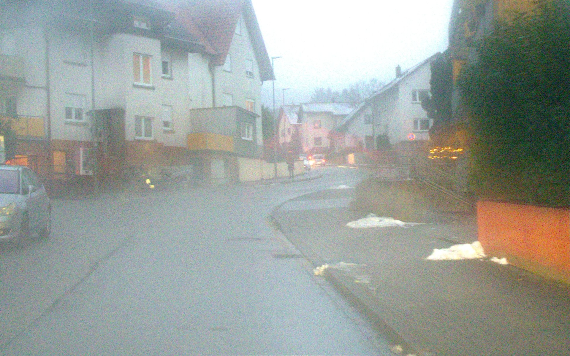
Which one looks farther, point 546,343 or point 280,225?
point 280,225

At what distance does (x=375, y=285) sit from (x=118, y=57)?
39628 mm

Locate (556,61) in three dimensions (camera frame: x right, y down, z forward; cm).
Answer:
(287, -118, 1065)

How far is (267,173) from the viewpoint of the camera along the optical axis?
6286 cm

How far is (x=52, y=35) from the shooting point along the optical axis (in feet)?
153

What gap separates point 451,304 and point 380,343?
1.84 meters

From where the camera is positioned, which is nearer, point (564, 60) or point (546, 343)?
point (546, 343)

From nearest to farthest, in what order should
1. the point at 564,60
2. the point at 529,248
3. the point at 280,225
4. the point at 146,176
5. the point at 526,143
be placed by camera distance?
the point at 564,60 < the point at 529,248 < the point at 526,143 < the point at 280,225 < the point at 146,176

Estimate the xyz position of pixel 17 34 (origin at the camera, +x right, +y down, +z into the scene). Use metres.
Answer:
(-12.44, -6.50, 47.60)

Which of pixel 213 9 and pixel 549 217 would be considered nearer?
pixel 549 217

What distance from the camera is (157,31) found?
50685mm

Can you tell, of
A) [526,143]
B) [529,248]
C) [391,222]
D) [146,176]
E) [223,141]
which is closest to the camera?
[529,248]

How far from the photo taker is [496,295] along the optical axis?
33.9 feet

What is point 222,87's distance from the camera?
6721 cm

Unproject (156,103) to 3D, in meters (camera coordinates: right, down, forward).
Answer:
(-6.24, -3.50, 50.29)

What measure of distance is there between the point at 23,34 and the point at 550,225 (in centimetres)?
3961

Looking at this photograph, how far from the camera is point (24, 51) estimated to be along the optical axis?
47202 millimetres

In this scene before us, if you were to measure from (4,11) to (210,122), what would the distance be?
15614mm

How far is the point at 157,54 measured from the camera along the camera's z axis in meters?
50.7

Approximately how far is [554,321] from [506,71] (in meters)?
4.62

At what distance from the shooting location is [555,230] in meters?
11.2

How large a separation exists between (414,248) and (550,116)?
17.0 feet

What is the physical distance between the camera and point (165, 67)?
167ft
